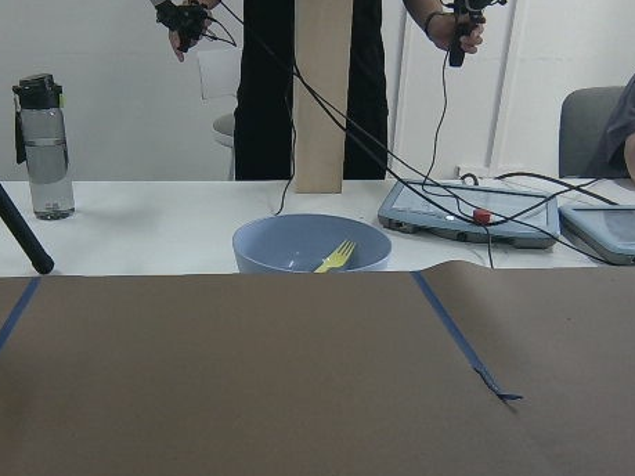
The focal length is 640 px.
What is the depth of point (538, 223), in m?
1.06
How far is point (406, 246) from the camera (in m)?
1.02
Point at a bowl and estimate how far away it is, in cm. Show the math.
Location: (277, 244)
Edges: (233, 243), (390, 243)
Apparent size = 390 − 233 = 157 px
Real size ≈ 19.6 cm
Depth = focal length × real size ÷ apparent size = 640 × 19.6 ÷ 157 = 79.9 cm
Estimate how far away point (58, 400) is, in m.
0.48
